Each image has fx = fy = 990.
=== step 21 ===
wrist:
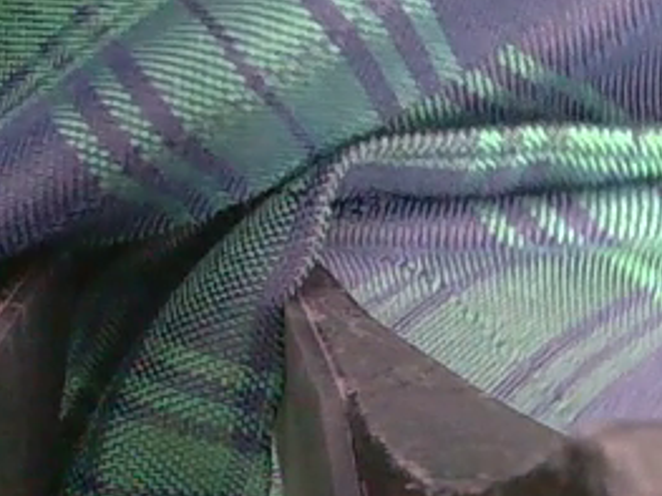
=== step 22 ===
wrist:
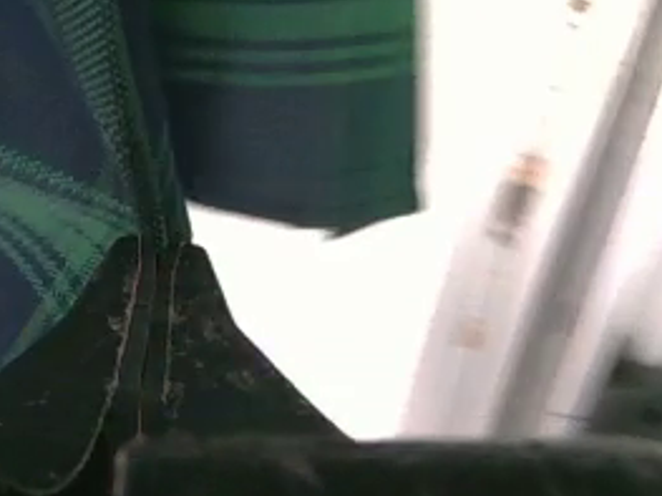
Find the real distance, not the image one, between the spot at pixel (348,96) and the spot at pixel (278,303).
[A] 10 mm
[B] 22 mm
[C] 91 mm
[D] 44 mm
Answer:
[C] 91 mm
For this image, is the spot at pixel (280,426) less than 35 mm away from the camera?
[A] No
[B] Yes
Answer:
[A] No
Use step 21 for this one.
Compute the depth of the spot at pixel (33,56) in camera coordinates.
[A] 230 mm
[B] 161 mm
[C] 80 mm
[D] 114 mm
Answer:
[D] 114 mm
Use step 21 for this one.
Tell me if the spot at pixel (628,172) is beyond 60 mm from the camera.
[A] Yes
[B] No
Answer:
[A] Yes
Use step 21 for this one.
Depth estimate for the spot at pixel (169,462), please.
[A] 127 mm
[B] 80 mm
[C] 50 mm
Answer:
[A] 127 mm
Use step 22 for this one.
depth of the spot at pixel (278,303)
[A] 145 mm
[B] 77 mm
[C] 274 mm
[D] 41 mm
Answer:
[C] 274 mm
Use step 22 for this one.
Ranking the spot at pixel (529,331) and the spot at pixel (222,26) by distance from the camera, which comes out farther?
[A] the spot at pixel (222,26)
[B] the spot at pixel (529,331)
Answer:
[B] the spot at pixel (529,331)
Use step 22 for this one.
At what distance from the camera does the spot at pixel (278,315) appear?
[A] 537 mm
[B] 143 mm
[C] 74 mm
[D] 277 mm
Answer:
[D] 277 mm
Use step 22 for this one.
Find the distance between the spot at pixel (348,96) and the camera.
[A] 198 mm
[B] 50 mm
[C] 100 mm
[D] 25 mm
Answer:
[A] 198 mm
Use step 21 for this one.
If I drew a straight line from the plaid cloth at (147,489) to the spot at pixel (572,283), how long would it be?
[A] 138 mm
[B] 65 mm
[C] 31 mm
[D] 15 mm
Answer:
[B] 65 mm
